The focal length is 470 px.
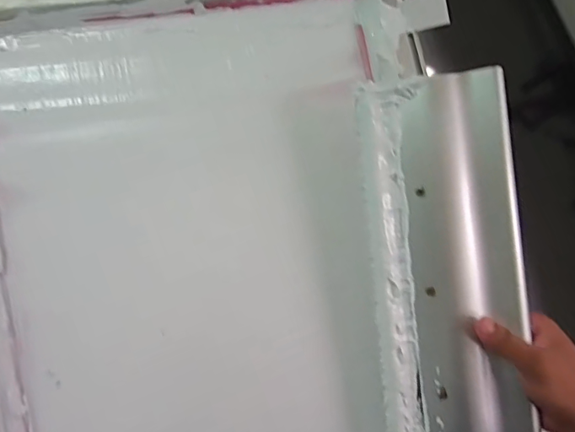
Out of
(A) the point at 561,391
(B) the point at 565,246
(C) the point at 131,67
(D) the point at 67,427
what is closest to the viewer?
(A) the point at 561,391

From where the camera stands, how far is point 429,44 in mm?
2166

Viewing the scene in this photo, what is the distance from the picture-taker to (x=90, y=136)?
49.3 centimetres

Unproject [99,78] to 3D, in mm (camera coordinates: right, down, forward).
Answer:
(-193, -141, 493)

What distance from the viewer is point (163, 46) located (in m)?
0.510

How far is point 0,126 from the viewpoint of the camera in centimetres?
45.8

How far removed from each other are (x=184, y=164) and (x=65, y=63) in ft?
0.498

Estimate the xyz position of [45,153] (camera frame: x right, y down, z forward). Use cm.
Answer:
(-23.7, -6.1, 47.2)

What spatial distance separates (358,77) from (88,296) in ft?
1.232

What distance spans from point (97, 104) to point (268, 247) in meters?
0.236

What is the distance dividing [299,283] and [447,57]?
2046mm

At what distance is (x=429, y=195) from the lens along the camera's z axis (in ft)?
1.443

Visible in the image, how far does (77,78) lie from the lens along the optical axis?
48.7 centimetres

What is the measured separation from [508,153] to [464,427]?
25.9 cm

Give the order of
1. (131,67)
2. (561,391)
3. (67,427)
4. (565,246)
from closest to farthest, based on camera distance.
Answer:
(561,391) < (67,427) < (131,67) < (565,246)

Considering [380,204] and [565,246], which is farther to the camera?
[565,246]

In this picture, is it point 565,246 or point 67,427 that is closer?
point 67,427

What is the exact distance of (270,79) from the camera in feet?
1.723

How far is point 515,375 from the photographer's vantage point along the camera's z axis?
16.38 inches

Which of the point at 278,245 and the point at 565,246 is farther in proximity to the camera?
the point at 565,246

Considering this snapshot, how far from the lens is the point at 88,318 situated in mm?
475

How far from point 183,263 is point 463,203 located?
0.304 meters

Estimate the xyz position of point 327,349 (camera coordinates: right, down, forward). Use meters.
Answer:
(0.046, 0.151, 0.524)
